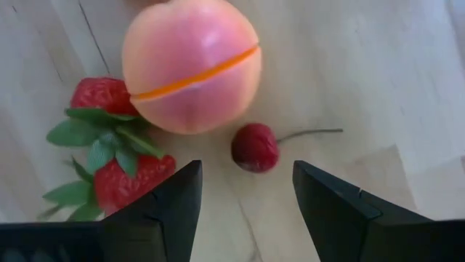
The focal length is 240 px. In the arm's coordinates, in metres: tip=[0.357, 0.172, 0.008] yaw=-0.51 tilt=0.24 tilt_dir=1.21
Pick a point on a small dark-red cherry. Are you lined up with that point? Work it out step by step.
Small dark-red cherry: pixel (256, 148)
Where the gripper would land: (253, 170)
Error right in the picture ≈ 0.000 m
Error up in the picture ≈ 0.010 m
Picture right, in the arm's axes = (cos(yaw), sin(yaw)) = (cos(-0.51), sin(-0.51)) = (0.873, -0.488)
Picture up, in the arm's axes = (-sin(yaw), cos(yaw)) = (0.488, 0.873)
Move = error right * picture right + error up * picture up = 0.000 * (0.873, -0.488) + 0.010 * (0.488, 0.873) = (0.005, 0.009) m
Goal = tip + move = (0.357, 0.172) + (0.005, 0.009) = (0.362, 0.181) m
Distance to move = sqrt(0.005^2 + 0.009^2) = 0.010 m
Lined up (within 0.02 m)? 0.010 < 0.02, so yes
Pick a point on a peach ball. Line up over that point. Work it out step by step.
Peach ball: pixel (190, 65)
Where the gripper would land: (253, 170)
Error right in the picture ≈ -0.023 m
Error up in the picture ≈ 0.042 m
Picture right, in the arm's axes = (cos(yaw), sin(yaw)) = (cos(-0.51), sin(-0.51)) = (0.873, -0.488)
Picture up, in the arm's axes = (-sin(yaw), cos(yaw)) = (0.488, 0.873)
Move = error right * picture right + error up * picture up = -0.023 * (0.873, -0.488) + 0.042 * (0.488, 0.873) = (0.000, 0.048) m
Goal = tip + move = (0.357, 0.172) + (0.000, 0.048) = (0.357, 0.220) m
Distance to move = sqrt(0.000^2 + 0.048^2) = 0.048 m
Lined up before the move (within 0.02 m)? 0.048 >= 0.02, so no
